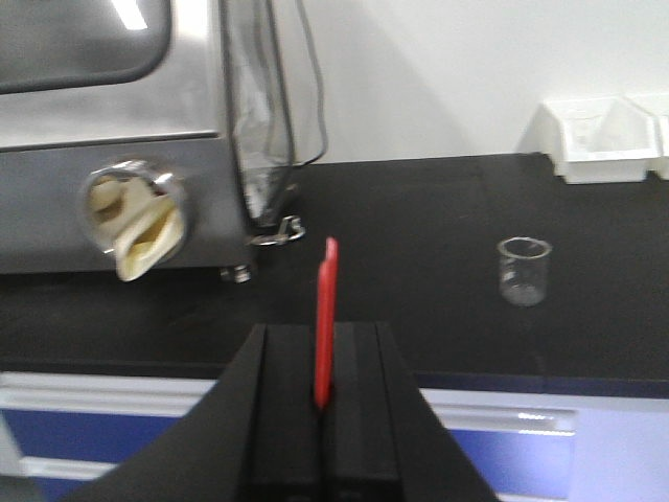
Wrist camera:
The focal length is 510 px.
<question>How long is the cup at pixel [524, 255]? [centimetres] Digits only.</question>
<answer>8.6</answer>
